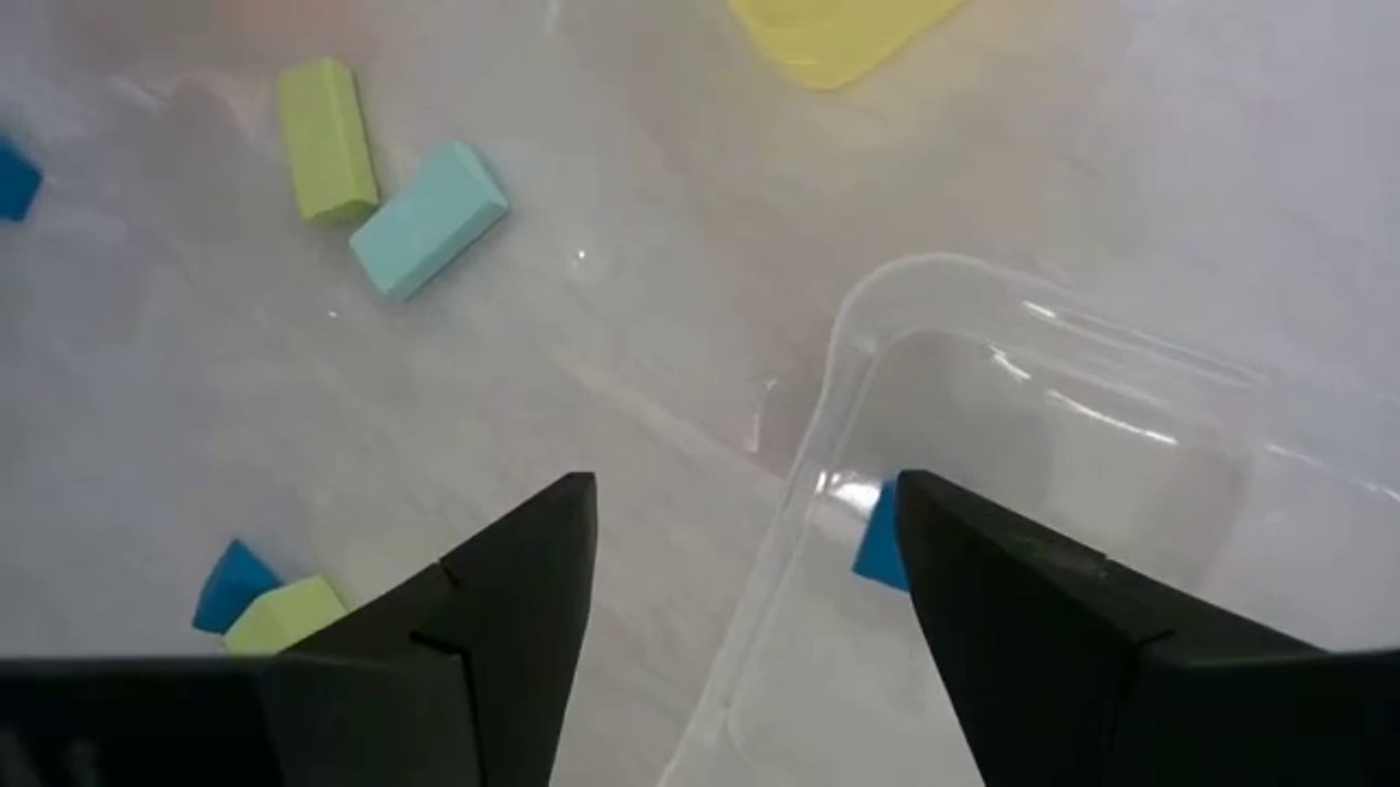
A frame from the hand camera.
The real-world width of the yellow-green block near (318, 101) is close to 3.2 cm.
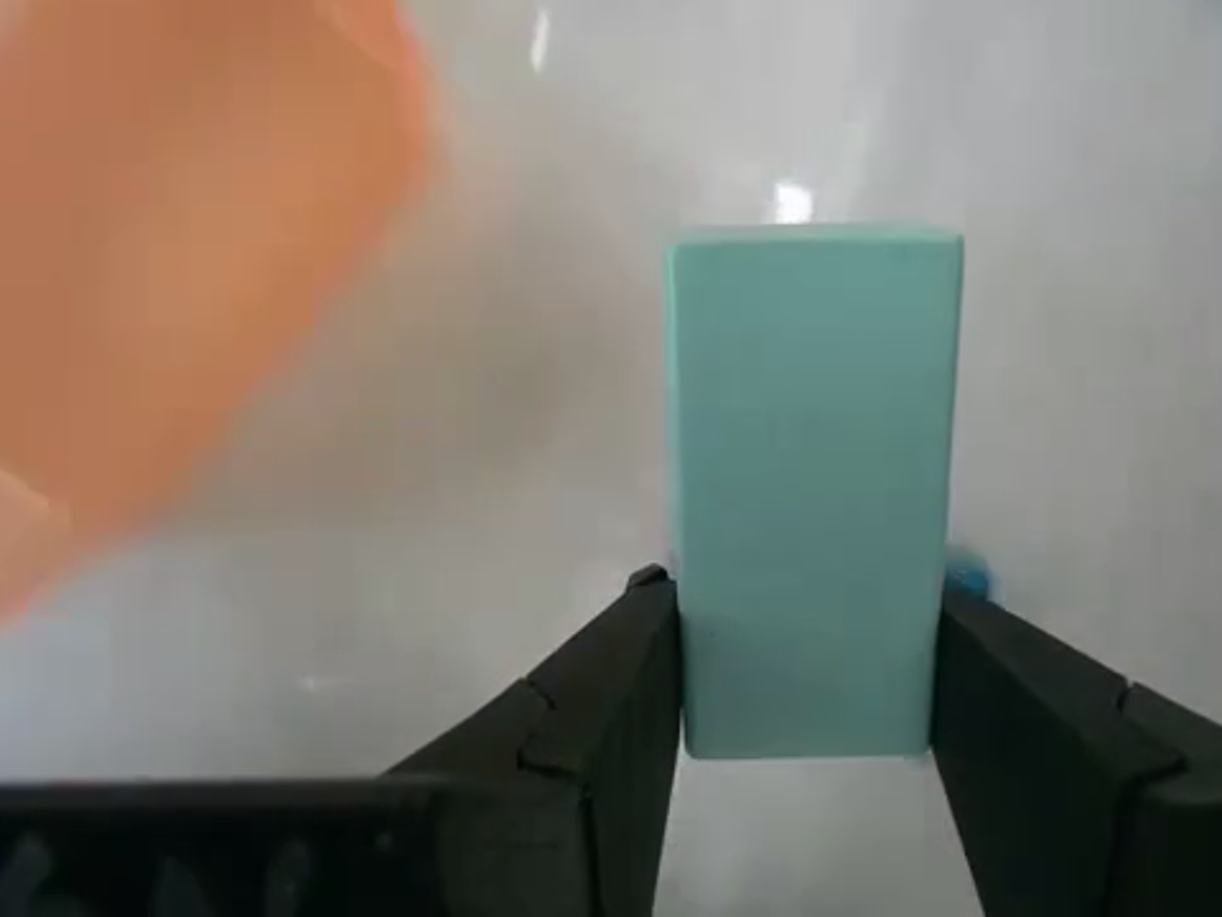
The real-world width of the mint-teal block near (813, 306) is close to 2.7 cm.
